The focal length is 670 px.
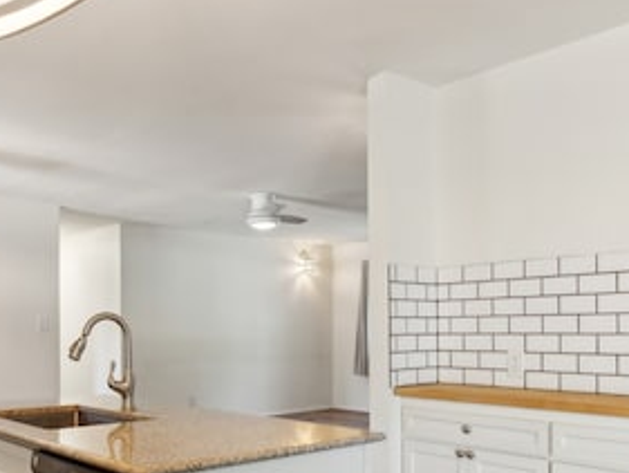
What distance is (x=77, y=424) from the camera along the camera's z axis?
2.75 m

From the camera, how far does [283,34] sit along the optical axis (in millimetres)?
2768

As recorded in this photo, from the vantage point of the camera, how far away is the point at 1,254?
567cm

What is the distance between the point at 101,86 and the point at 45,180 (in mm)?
2219

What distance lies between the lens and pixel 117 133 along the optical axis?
13.3 ft

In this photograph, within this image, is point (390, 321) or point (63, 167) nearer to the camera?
point (390, 321)

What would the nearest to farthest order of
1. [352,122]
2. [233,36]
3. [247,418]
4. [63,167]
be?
[247,418]
[233,36]
[352,122]
[63,167]

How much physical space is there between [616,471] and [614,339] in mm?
594

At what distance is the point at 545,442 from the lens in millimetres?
2383

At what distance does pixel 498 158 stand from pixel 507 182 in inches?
4.8

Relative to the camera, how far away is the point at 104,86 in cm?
330

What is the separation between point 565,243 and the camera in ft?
9.24

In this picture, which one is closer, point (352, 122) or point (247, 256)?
point (352, 122)

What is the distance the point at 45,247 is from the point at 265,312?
3.12m

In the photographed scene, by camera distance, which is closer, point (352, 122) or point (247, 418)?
point (247, 418)

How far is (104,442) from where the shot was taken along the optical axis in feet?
5.90

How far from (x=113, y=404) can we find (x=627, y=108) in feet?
8.06

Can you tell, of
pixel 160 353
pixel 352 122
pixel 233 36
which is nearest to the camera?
pixel 233 36

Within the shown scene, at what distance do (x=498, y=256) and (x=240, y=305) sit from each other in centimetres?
547

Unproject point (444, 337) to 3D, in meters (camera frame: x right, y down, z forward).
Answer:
(0.61, 0.48, 3.16)

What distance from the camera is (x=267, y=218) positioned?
574cm

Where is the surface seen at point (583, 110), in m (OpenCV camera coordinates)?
(1.07, -0.49, 2.81)

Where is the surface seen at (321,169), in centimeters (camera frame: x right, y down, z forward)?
(4, -47, 497)
